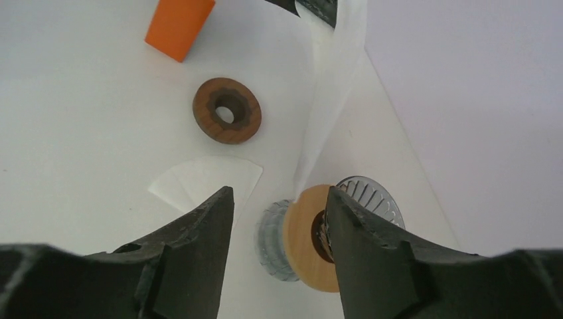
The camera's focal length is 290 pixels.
What's the approach-axis offset to the dripper seen at (309, 235) from the fingertips (m)? Use a full sentence. Counting only the direction the gripper points, the dripper seen at (309, 235) is ahead of the jaw tips by 0.050m.
What's the distance between the gripper's fingertips and the orange block seen at (179, 25) (m)? Use a full sentence. Right now, the orange block seen at (179, 25) is 0.305m from the gripper tips.
Does the dripper seen at (309, 235) appear on the left or right relative to the tool tip? Use a full sentence. To grasp the dripper seen at (309, 235), the jaws have to slide right.
